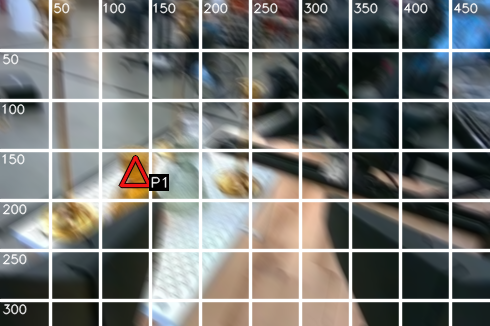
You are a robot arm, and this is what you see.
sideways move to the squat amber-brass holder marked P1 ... Left by 0.096 m.
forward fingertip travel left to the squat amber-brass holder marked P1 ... 0.208 m.
